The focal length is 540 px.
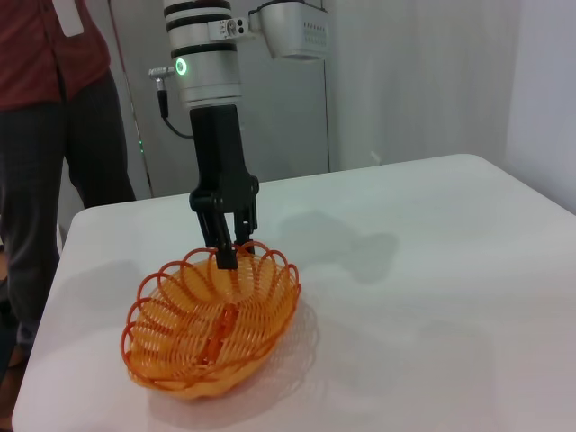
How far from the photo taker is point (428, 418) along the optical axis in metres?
0.41

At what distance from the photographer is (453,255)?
2.009 ft

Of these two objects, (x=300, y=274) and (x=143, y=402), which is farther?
(x=300, y=274)

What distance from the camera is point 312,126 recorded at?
74.09 inches

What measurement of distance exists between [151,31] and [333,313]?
1322 millimetres

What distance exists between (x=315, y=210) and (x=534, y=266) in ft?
0.90

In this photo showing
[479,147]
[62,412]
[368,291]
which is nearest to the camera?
[62,412]

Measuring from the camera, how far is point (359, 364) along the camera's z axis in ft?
1.52

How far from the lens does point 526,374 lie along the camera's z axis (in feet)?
1.46

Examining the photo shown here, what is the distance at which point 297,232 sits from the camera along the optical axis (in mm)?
669

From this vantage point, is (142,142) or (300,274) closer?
(300,274)

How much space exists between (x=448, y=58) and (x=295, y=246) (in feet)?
1.76

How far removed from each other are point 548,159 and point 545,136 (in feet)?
0.11

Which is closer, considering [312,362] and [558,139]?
[312,362]

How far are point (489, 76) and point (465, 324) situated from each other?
1.654 ft

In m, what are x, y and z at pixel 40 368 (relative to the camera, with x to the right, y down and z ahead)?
(-0.218, 0.130, 0.473)

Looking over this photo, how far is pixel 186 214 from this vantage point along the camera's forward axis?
0.72m

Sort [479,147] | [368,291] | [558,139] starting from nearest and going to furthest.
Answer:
[368,291]
[558,139]
[479,147]

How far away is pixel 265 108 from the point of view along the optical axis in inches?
73.78

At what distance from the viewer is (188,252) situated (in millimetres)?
632

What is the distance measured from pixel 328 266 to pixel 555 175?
1.208 feet

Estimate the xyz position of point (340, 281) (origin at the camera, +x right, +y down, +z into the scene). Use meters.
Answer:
(0.049, 0.067, 0.573)

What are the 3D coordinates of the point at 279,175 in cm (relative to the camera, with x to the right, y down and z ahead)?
(-5.5, -15.4, 201.6)
